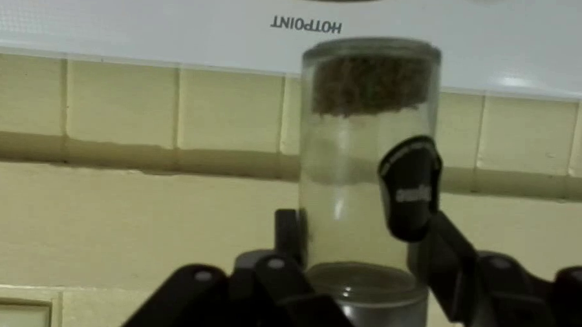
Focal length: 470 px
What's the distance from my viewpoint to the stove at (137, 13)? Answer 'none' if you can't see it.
296 millimeters
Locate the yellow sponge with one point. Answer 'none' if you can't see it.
none
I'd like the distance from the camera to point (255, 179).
365 millimeters
